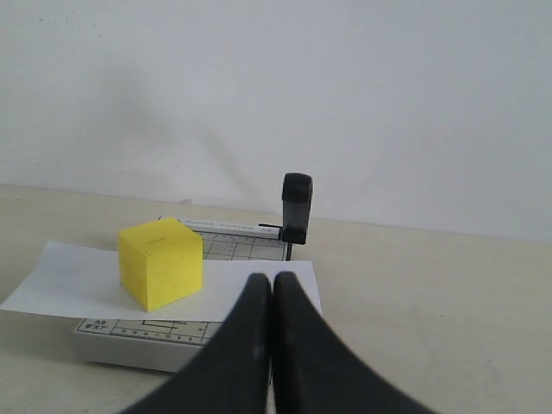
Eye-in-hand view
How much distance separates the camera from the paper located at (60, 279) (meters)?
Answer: 0.445 meters
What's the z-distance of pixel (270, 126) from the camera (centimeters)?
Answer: 64.5 centimeters
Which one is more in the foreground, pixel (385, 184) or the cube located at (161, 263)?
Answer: the cube located at (161, 263)
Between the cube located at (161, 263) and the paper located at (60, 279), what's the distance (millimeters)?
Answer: 129 millimeters
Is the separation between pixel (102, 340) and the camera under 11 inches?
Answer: no
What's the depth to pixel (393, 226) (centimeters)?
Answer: 68.8 centimeters
